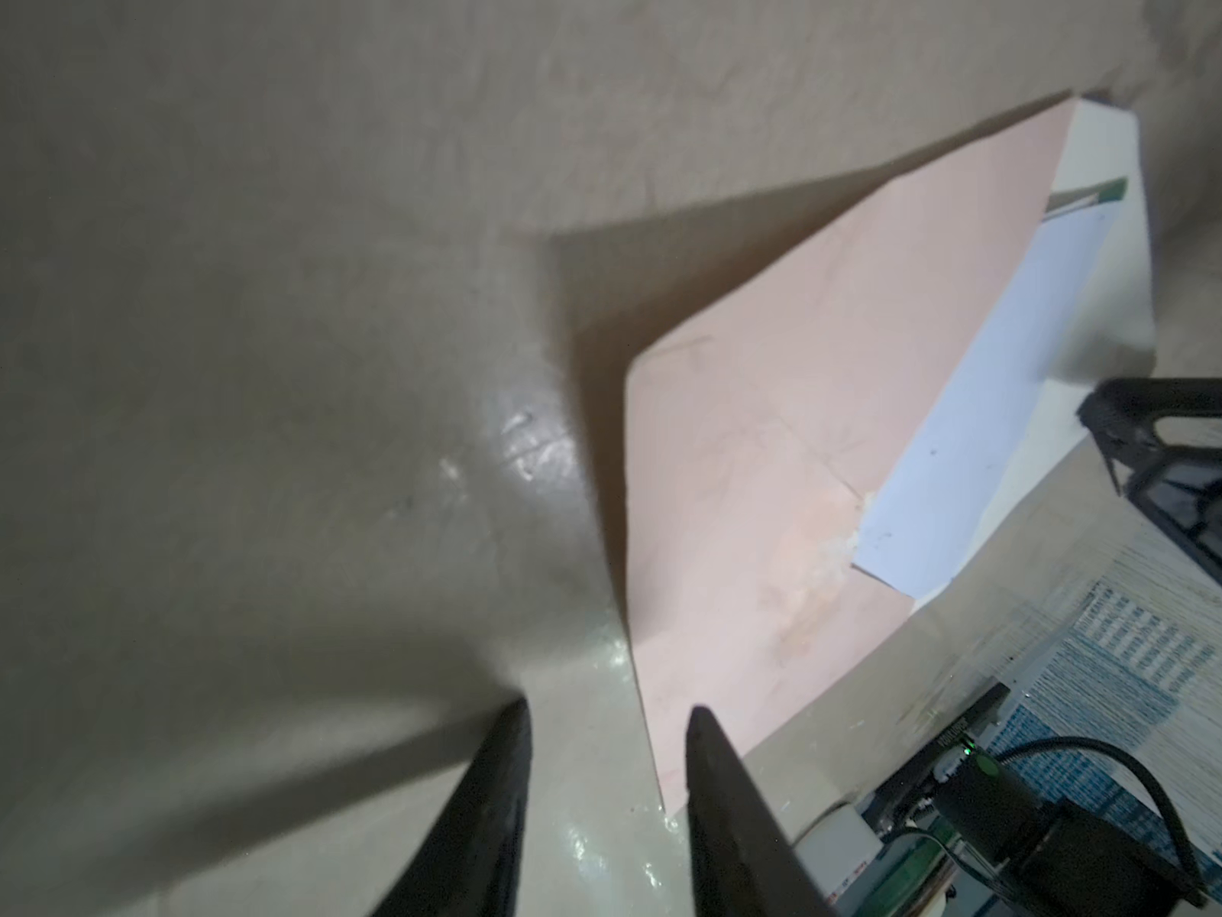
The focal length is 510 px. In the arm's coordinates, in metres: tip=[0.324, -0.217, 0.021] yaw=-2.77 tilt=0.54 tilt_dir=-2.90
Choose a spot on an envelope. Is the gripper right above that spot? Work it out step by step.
Envelope: at (783, 396)
Going straight down, the gripper lands at: (573, 693)
Offset right in the picture ≈ 0.043 m
Offset up in the picture ≈ 0.052 m
Picture right, in the arm's axes = (cos(yaw), sin(yaw)) = (cos(-2.77), sin(-2.77)) = (-0.932, -0.363)
Picture up, in the arm's axes = (-sin(yaw), cos(yaw)) = (0.363, -0.932)
Move = offset right × picture right + offset up × picture up = 0.043 × (-0.932, -0.363) + 0.052 × (0.363, -0.932) = (-0.021, -0.064) m
Target = tip + move = (0.324, -0.217) + (-0.021, -0.064) = (0.303, -0.281) m
Distance to move = √((-0.021)² + (-0.064)²) = 0.067 m
Lined up (within 0.02 m)? 0.067 ≥ 0.02, so no
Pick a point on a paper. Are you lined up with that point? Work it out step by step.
Paper: at (916, 533)
Going straight down, the gripper lands at: (573, 693)
Offset right in the picture ≈ 0.123 m
Offset up in the picture ≈ -0.014 m (as if seen from straight overhead; perspective puts the point's pixel above the landing spot)
Picture right, in the arm's axes = (cos(yaw), sin(yaw)) = (cos(-2.77), sin(-2.77)) = (-0.932, -0.363)
Picture up, in the arm's axes = (-sin(yaw), cos(yaw)) = (0.363, -0.932)
Move = offset right × picture right + offset up × picture up = 0.123 × (-0.932, -0.363) + (-0.014) × (0.363, -0.932) = (-0.120, -0.032) m
Target = tip + move = (0.324, -0.217) + (-0.120, -0.032) = (0.204, -0.249) m
Distance to move = √((-0.120)² + (-0.032)²) = 0.124 m
Lined up (within 0.02 m)? 0.124 ≥ 0.02, so no
